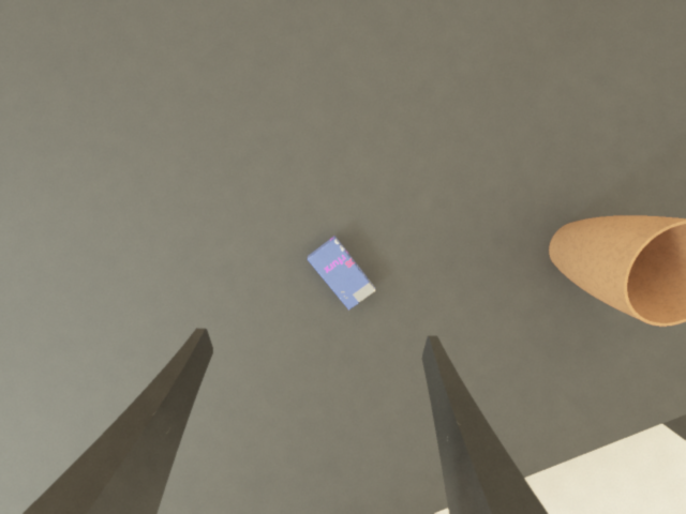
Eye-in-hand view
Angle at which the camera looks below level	76°
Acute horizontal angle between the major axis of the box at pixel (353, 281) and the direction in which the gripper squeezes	51°
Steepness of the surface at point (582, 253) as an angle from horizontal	84°
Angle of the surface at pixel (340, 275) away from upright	90°
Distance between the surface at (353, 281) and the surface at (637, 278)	215 millimetres
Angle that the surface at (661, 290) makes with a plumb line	4°
